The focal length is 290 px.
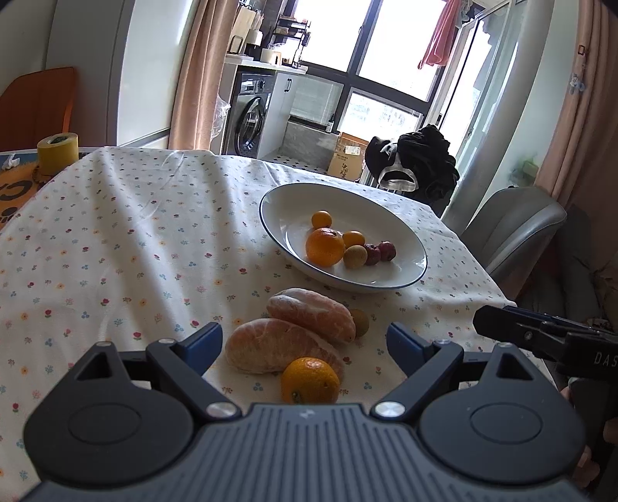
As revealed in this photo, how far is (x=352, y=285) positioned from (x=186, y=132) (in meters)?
1.150

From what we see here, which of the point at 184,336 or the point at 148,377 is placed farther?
the point at 184,336

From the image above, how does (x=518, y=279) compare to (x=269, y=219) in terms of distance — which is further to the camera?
(x=518, y=279)

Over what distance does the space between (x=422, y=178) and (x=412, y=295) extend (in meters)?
0.998

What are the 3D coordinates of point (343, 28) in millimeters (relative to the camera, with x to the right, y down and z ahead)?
(371, -2210, 2096)

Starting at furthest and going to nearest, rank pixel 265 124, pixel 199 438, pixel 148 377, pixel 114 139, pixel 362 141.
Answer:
pixel 362 141 → pixel 265 124 → pixel 114 139 → pixel 148 377 → pixel 199 438

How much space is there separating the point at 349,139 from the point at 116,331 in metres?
2.463

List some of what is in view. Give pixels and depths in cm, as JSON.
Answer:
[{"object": "small brown fruit", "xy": [360, 321], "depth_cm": 23.9}, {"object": "cloth", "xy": [116, 247], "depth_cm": 24.2}, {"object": "bowl", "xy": [402, 236], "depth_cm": 37.0}]

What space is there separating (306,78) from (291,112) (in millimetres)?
395

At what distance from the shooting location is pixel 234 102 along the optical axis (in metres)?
1.435

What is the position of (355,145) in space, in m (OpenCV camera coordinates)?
(0.435, -0.973, 2.341)

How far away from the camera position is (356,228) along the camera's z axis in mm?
387

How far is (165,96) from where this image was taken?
0.898m

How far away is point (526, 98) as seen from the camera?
2.759 ft

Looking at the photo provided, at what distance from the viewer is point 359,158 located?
236.2 centimetres

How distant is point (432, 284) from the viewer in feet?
1.153

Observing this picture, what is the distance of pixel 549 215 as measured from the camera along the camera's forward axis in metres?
0.727

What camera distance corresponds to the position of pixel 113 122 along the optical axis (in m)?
0.712
